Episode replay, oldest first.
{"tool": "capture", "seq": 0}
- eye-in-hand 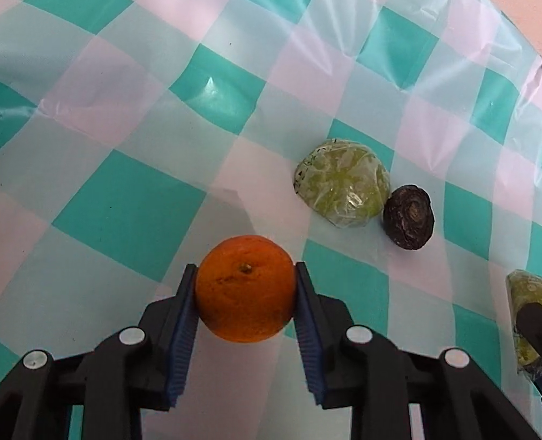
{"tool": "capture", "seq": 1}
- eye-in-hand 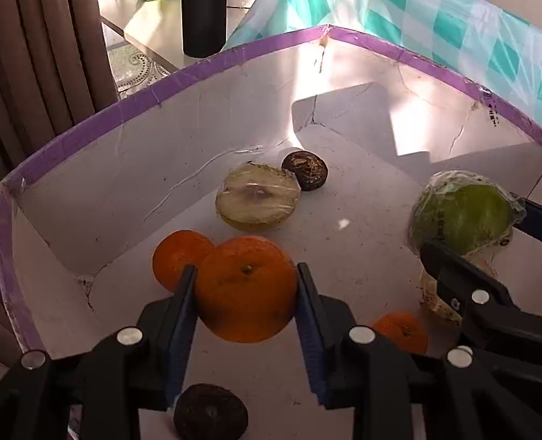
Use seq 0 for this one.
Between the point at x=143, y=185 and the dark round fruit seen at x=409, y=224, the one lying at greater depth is the dark round fruit seen at x=409, y=224.
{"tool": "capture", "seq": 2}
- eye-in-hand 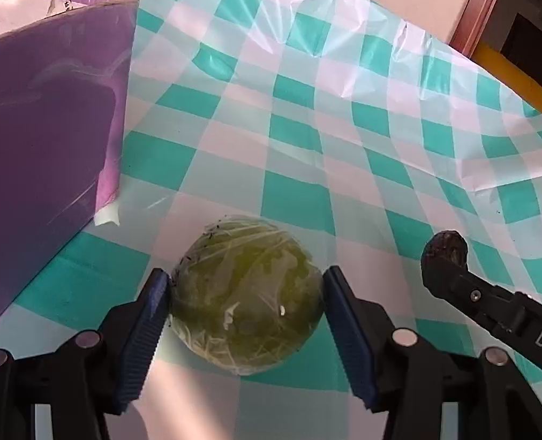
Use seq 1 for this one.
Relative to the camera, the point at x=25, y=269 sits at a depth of 4.8 inches.
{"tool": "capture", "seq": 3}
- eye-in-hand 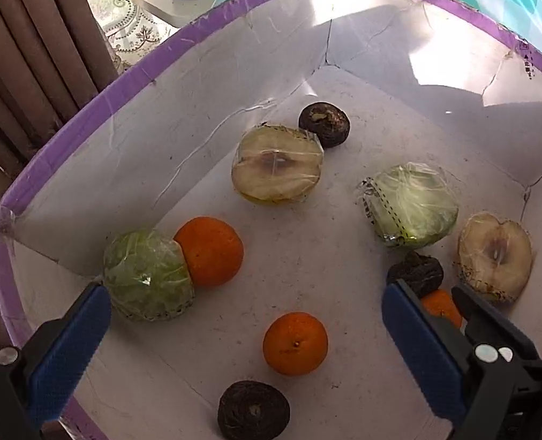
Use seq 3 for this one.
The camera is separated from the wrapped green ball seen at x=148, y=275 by 6.7 inches.
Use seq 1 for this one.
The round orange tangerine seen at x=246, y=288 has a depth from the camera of 4.0 inches.
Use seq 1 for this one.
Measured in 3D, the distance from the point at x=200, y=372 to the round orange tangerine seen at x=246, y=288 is 4.9 inches.
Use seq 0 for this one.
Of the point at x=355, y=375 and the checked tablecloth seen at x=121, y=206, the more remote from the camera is the checked tablecloth seen at x=121, y=206.
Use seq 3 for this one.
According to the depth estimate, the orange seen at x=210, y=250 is 7.5 inches from the camera.
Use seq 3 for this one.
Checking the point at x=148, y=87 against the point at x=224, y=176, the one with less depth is the point at x=148, y=87.
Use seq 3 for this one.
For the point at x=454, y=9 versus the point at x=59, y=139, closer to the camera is the point at x=59, y=139.
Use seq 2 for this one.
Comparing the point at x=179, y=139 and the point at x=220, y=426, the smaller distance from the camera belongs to the point at x=220, y=426.
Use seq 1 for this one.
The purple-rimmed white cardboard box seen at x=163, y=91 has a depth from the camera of 7.7 inches.
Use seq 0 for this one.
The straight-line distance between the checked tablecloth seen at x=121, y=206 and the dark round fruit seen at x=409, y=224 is 6.3 inches.
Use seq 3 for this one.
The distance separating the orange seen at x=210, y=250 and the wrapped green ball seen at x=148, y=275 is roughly 1.6 inches.
